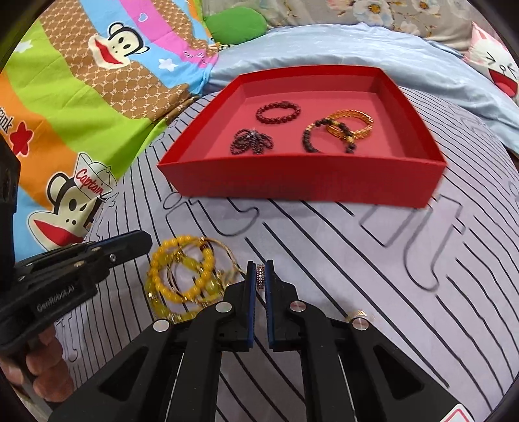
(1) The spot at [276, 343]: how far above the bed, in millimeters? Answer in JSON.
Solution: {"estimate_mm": 53}
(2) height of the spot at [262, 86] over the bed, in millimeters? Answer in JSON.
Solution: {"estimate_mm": 16}
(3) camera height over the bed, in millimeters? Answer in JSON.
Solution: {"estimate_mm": 134}
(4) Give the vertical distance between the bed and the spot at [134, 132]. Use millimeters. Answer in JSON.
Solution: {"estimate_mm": 29}
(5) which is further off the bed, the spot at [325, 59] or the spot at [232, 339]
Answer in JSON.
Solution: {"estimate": "spot at [232, 339]"}
